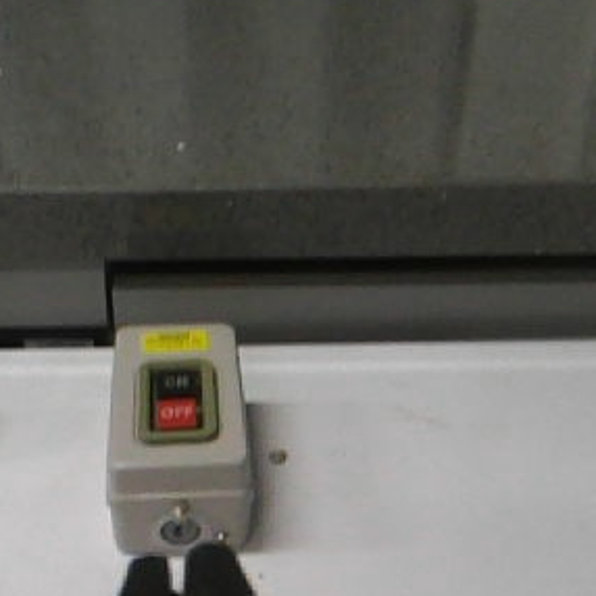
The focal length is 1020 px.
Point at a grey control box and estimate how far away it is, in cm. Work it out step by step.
Location: (182, 467)
Endpoints: (109, 439), (246, 439)
Apparent span = 246 − 109 = 137 px
True span ≈ 5.6 cm
Depth = focal length × true span / apparent span = 1020 × 5.6 / 137 = 41.7 cm
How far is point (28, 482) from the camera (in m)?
0.469
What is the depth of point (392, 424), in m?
0.499
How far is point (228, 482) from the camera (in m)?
0.405
